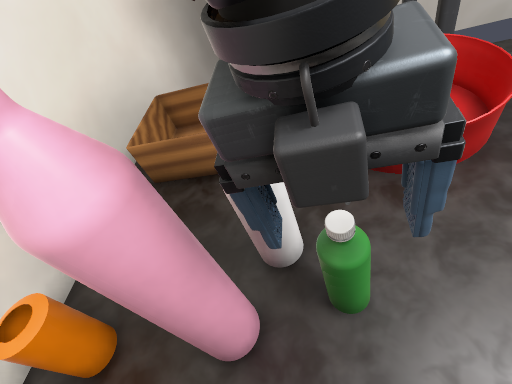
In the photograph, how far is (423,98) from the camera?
102 mm

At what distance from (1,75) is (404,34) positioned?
0.538 meters

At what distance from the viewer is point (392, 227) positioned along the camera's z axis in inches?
15.25

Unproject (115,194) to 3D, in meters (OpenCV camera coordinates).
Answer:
(-0.074, 0.001, 0.150)

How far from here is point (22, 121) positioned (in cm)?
12.8

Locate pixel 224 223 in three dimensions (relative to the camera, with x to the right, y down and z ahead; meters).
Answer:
(-0.052, 0.052, 0.476)

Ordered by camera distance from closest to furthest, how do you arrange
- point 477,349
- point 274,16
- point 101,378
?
point 274,16
point 477,349
point 101,378

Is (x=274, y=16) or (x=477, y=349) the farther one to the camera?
(x=477, y=349)

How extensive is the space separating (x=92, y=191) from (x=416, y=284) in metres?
0.347

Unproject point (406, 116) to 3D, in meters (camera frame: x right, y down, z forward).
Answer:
(0.057, -0.029, 0.108)

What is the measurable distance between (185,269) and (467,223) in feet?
1.164

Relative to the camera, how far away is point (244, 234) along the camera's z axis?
0.450 meters

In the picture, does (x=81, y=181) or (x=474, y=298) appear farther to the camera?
(x=474, y=298)

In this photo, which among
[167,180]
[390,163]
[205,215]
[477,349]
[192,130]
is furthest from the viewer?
[192,130]

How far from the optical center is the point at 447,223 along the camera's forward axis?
36.9 cm

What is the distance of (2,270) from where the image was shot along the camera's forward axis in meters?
0.388

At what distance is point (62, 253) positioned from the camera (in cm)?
14.5

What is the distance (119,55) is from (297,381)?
2.386ft

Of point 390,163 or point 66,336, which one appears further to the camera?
point 66,336

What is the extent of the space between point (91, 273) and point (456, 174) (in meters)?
0.461

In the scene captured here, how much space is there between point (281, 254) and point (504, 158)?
34.6 cm

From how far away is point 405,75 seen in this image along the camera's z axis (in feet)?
0.316

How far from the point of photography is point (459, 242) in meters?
0.350
